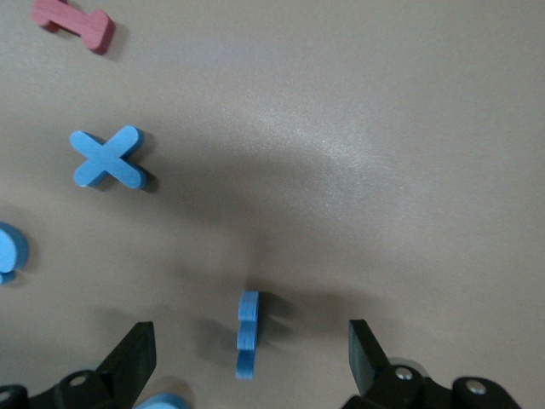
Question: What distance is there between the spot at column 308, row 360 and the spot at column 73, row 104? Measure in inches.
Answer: I'd say 6.7 in.

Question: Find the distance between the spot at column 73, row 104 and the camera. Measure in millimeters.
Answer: Roughly 154 mm.

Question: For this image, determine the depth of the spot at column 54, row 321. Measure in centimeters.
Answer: I'd estimate 16.6 cm.

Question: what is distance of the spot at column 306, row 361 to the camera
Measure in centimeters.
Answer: Looks like 17.1 cm.

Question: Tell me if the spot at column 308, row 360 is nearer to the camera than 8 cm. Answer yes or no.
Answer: No

